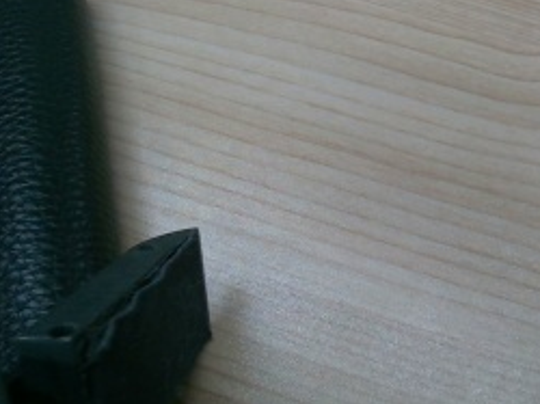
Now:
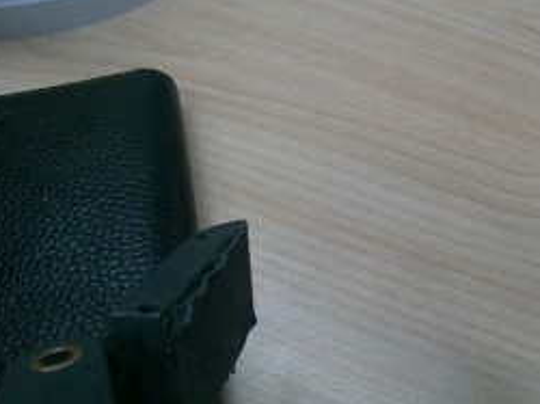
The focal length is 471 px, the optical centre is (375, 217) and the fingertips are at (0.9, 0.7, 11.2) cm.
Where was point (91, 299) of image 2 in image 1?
out of view
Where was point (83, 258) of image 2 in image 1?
out of view
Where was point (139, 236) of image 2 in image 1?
[11, 156]
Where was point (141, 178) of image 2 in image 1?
[17, 81]
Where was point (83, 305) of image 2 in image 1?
out of view
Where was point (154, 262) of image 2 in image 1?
[32, 192]
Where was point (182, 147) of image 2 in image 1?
[87, 50]
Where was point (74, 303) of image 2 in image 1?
out of view
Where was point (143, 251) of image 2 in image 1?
[17, 176]
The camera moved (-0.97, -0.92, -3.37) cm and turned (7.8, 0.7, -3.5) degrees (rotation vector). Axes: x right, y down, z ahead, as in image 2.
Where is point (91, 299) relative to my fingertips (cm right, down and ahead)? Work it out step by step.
Same point in image 1: out of view, so can't triangulate
Depth by eye ≈ 12.1 cm
Right of the camera = (x − centre x) × depth / focal length = (91 − 375) × 12.1 / 471 = -7.3 cm
Down from the camera = (y − centre y) × depth / focal length = (299 − 217) × 12.1 / 471 = 2.1 cm
From the fingertips = (right, down, depth) − fingertips = (-7.3, 2.1, 12.1) − (0.9, 0.7, 11.2) = (-8.2, 1.4, 0.9) cm
Between the fingers? no
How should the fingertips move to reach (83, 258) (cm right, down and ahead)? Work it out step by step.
Same point in image 1: out of view, so can't triangulate
Depth by eye ≈ 12.7 cm
Right of the camera = (x − centre x) × depth / focal length = (83 − 375) × 12.7 / 471 = -7.9 cm
Down from the camera = (y − centre y) × depth / focal length = (258 − 217) × 12.7 / 471 = 1.1 cm
From the fingertips = (right, down, depth) − fingertips = (-7.9, 1.1, 12.7) − (0.9, 0.7, 11.2) = (-8.8, 0.4, 1.5) cm
Between the fingers? no
